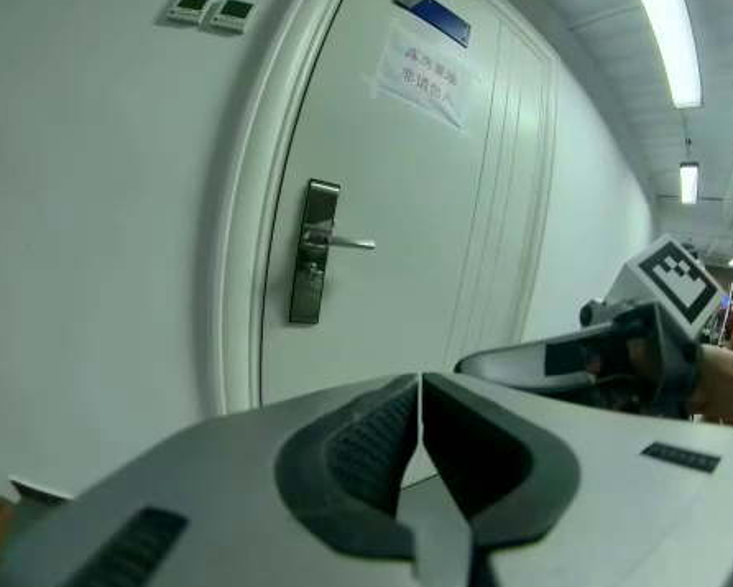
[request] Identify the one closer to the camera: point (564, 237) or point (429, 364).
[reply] point (429, 364)
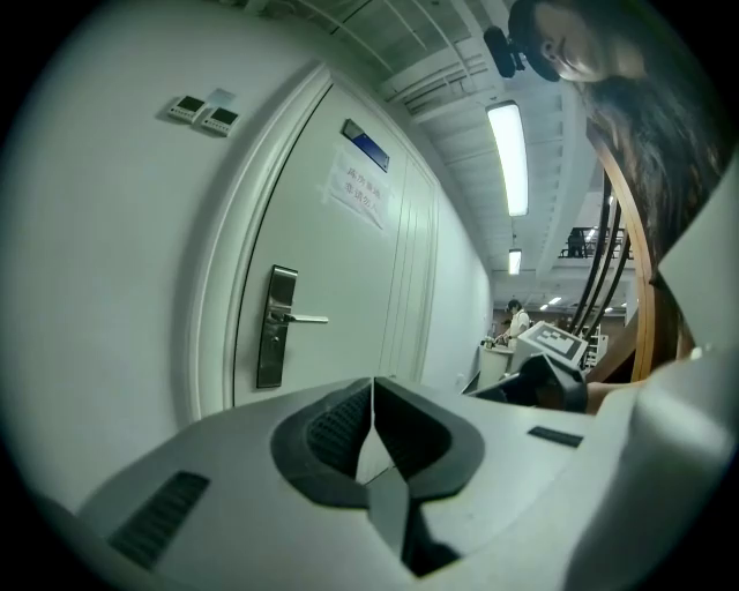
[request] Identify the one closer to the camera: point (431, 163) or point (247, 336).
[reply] point (247, 336)
